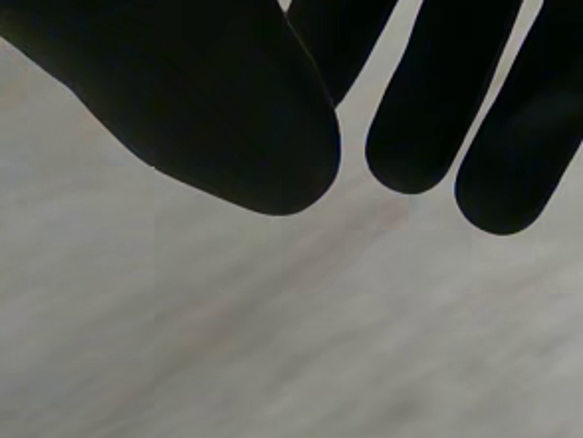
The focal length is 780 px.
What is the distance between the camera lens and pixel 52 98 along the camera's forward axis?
2.186ft

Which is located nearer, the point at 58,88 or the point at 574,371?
the point at 574,371

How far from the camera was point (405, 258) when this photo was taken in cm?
58.2

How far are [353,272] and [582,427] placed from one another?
0.197 meters

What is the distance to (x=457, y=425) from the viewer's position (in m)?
0.524

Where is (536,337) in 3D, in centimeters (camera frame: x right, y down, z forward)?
(17.8, 8.6, 54.8)

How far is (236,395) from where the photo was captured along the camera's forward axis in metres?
0.545

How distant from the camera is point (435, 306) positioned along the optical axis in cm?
56.4

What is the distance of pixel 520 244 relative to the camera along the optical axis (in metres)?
0.581

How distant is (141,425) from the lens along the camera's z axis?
0.540 meters

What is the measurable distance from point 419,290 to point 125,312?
8.34 inches

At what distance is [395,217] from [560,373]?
0.170m

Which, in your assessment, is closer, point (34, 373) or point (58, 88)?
point (34, 373)

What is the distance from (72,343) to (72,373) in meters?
0.022

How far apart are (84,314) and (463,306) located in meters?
0.272

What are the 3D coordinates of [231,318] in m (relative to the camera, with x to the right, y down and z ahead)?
(-0.042, 0.071, 0.570)

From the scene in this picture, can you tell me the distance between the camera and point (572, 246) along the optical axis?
0.578m

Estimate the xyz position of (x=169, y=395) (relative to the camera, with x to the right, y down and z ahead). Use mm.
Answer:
(-82, 122, 548)

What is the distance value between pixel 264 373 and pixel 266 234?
10.7cm

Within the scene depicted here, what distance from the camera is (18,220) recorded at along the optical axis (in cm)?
61.6
